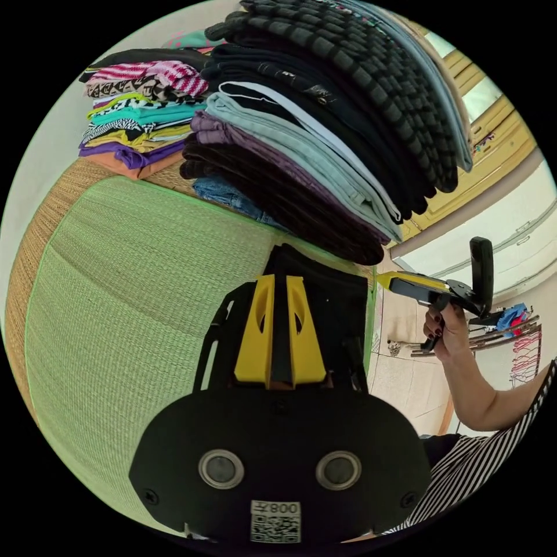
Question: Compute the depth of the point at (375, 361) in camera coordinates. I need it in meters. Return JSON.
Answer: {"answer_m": 0.97}

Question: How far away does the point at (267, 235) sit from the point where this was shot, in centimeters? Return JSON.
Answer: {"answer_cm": 27}

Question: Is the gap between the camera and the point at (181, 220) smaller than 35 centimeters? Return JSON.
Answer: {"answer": true}

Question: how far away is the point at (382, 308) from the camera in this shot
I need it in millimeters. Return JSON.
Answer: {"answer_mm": 1136}

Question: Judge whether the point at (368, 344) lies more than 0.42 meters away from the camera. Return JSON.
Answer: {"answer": false}

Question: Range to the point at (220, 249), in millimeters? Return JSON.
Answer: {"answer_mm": 234}

